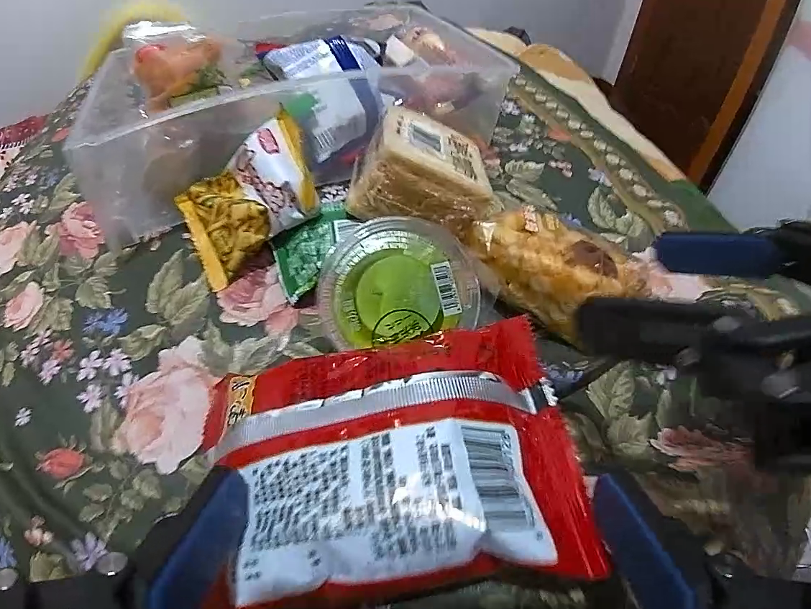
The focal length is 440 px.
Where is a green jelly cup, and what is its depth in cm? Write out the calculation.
Location: (400, 290)
Endpoints: (316, 294), (472, 266)
Size in the image = √((472 - 316)² + (294 - 266)²) = 158 px
Physical size ≈ 5.8 cm
Depth = focal length · physical size / size in the image = 440 · 5.8 / 158 = 16.2 cm
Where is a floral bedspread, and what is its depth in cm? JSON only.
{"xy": [62, 344], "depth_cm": 16.6}
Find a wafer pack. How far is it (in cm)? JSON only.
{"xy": [422, 164], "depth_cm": 17.0}
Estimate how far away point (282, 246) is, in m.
0.192
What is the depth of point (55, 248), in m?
0.199
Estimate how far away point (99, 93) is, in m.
0.175
